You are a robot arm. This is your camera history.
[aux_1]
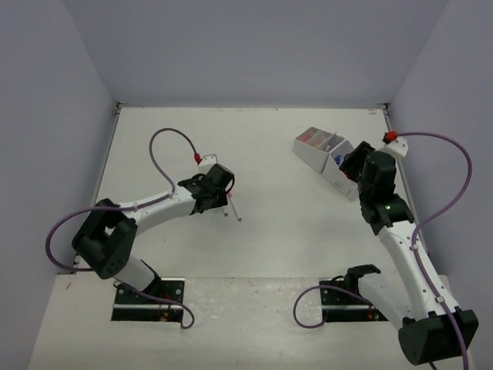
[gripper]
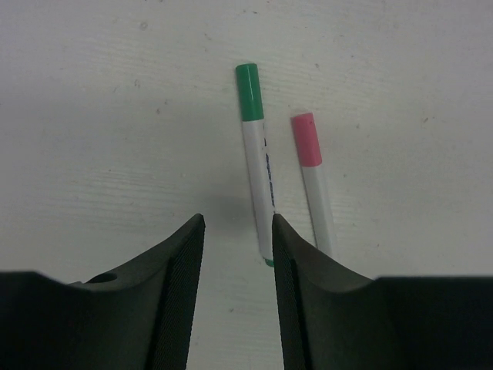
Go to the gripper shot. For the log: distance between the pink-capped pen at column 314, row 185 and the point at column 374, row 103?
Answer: 6.2 cm
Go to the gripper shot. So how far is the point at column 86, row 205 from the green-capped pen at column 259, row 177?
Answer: 10.6 cm
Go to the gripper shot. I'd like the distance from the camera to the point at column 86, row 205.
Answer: 18.1 cm
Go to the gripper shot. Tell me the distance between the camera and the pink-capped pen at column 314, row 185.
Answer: 18.3 cm
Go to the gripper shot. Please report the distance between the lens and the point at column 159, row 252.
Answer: 9.8 cm
